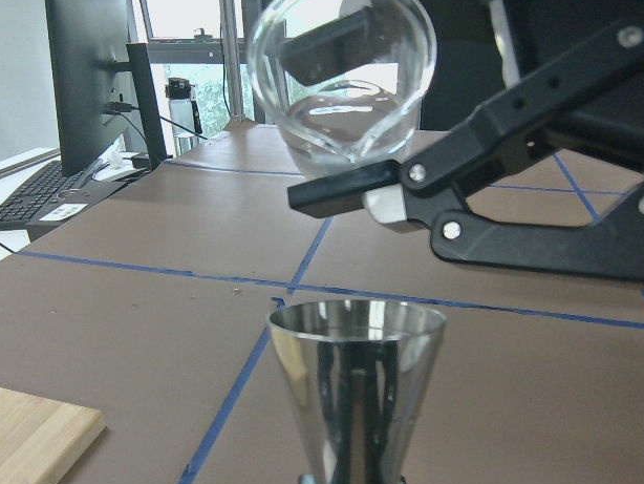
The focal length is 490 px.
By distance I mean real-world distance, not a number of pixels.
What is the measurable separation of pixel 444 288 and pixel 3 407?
1.462 feet

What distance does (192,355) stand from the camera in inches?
18.52

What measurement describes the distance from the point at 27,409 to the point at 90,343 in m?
0.108

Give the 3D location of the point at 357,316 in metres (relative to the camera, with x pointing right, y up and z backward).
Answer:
(0.012, -0.026, -0.173)

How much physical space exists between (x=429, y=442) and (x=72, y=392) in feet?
1.005

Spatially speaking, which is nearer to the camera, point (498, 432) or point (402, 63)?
point (402, 63)

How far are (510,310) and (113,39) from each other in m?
0.962

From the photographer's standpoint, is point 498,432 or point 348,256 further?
point 348,256

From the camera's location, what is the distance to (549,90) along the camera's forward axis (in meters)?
0.125

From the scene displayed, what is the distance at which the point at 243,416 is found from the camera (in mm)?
400

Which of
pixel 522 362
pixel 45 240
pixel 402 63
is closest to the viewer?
pixel 402 63

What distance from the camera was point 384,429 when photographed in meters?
0.120

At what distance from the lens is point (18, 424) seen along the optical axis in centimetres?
36.9

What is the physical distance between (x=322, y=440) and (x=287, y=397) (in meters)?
0.300

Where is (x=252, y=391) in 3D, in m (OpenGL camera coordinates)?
(-0.061, -0.130, -0.426)

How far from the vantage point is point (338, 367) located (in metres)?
0.116

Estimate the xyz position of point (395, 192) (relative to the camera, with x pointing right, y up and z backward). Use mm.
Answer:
(22, 15, -145)

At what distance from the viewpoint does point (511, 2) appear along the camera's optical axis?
0.136 meters

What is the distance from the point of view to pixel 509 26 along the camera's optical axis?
0.138 metres

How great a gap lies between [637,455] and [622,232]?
33.4cm

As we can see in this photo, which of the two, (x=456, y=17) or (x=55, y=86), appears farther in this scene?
(x=55, y=86)

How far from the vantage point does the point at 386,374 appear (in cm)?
11.5

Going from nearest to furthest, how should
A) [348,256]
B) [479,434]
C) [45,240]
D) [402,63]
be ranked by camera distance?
[402,63], [479,434], [348,256], [45,240]
